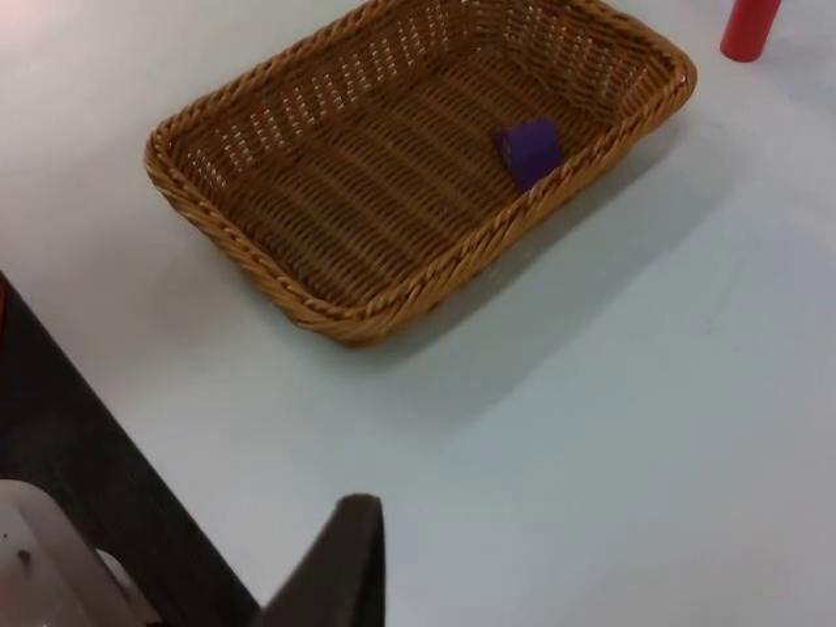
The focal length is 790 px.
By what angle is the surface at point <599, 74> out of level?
74°

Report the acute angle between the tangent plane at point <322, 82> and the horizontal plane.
76°

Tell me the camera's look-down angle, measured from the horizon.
55°

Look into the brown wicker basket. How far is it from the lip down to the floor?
56 millimeters

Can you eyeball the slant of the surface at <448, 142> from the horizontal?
0°

